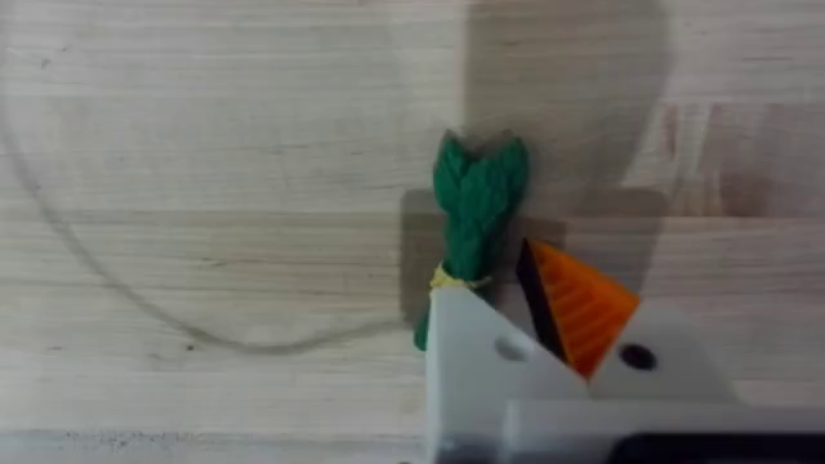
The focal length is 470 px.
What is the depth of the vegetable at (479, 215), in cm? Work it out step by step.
Actual size ≈ 5.0 cm
Edges: (477, 288), (481, 158)
Size in pixels = sqrt((481 - 477)^2 + (288 - 158)^2) = 130 px
Depth = focal length * actual size / size in pixels = 470 * 5.0 / 130 = 18.1 cm
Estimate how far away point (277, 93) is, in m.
0.170
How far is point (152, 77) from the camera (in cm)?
16.8
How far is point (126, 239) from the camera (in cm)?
20.2
